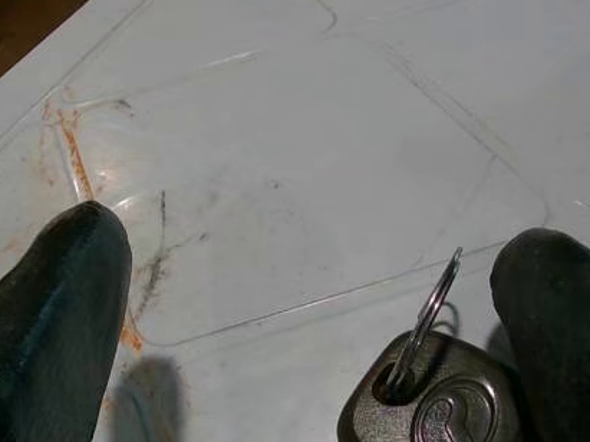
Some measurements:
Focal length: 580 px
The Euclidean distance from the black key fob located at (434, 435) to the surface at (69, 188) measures 12.0cm.
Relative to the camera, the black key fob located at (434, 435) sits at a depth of 9.8cm.
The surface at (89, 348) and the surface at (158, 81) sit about 13.3cm from each other.
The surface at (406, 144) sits 16.0cm from the camera.
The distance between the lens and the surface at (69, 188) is 16.4cm.
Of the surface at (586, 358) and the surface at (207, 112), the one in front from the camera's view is the surface at (586, 358).
